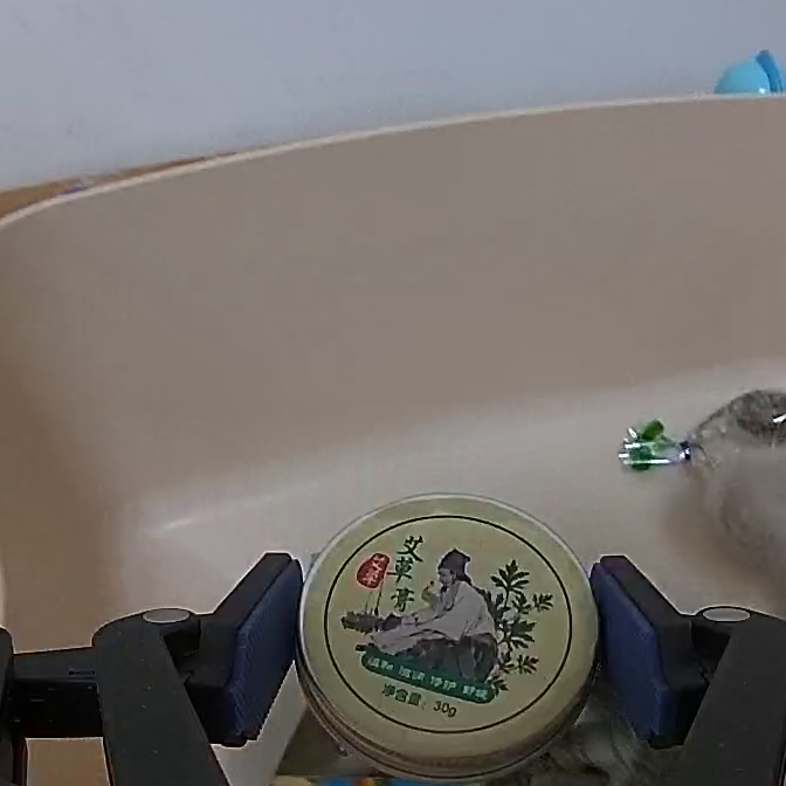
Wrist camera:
In reality, the round tin is 4.5 centimetres wide.
